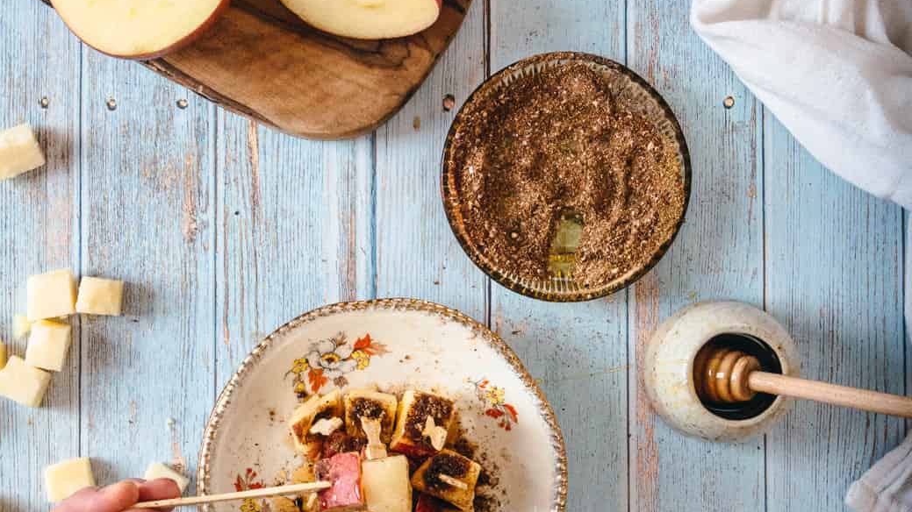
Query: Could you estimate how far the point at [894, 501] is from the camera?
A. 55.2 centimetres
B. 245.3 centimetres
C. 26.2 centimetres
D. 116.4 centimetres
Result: A.
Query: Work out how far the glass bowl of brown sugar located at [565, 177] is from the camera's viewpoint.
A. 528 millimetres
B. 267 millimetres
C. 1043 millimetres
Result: A.
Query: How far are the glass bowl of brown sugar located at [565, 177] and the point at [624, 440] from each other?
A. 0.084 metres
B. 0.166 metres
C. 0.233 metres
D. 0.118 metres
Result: D.
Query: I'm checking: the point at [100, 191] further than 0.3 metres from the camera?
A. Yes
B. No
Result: A.
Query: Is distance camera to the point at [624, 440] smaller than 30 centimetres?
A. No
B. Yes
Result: A.
